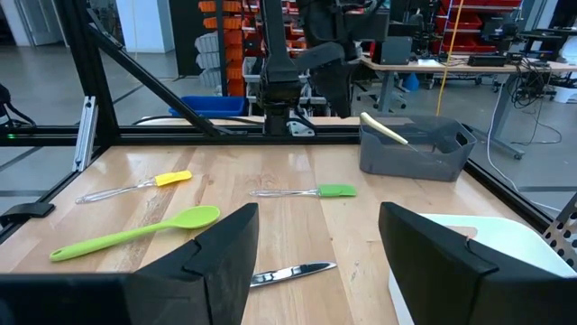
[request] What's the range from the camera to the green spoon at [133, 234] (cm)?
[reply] 37.2 cm
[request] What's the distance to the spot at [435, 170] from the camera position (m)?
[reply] 0.514 m
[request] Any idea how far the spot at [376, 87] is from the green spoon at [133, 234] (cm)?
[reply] 400.4 cm
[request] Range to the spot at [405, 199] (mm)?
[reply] 478 mm
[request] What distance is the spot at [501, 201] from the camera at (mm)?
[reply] 477 mm
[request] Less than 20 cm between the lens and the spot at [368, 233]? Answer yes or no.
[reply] no
